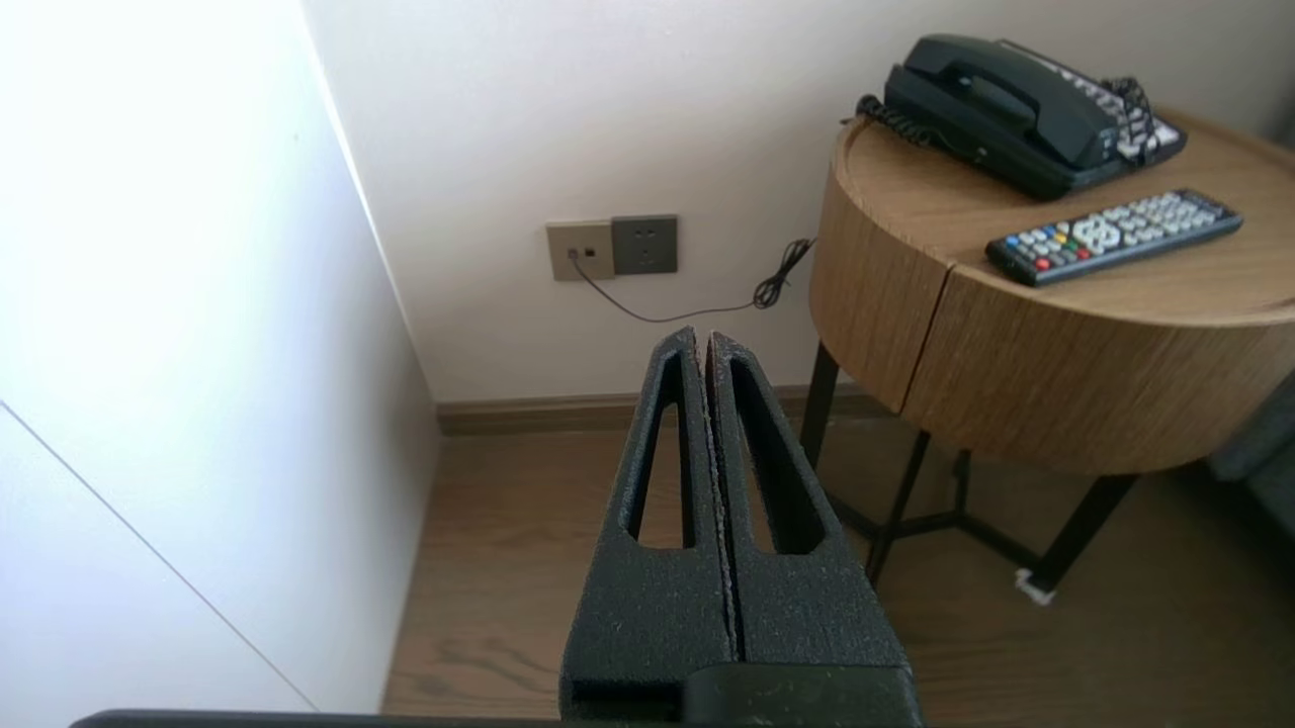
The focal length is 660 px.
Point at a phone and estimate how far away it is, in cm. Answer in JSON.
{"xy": [1054, 129], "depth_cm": 50.6}
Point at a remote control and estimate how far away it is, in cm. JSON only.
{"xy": [1076, 246], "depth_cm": 45.1}
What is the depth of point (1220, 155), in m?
0.568
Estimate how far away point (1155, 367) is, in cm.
44.1
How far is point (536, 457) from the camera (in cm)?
117.3
